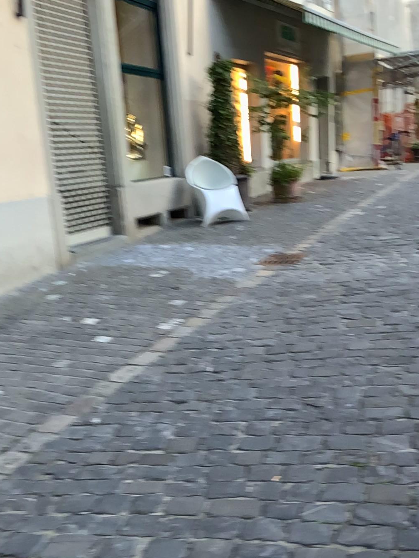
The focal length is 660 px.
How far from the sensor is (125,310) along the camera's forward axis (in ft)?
15.6

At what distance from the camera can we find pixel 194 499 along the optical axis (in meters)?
2.29

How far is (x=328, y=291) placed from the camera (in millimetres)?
4664

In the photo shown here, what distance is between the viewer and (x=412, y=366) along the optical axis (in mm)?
3141

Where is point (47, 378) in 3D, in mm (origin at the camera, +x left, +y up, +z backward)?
(897, -553, -3624)

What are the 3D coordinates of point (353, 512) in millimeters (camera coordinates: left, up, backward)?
(-451, -735, -2079)

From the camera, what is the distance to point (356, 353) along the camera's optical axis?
340 cm

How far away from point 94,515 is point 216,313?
2338 millimetres

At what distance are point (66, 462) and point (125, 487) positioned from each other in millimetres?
379

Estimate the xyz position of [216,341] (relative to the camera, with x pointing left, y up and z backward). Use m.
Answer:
(-0.04, -0.37, -3.93)

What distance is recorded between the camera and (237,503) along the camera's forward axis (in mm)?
2229

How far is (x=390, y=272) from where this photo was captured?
496 centimetres

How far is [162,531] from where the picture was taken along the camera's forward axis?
213cm

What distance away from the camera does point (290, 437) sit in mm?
2627
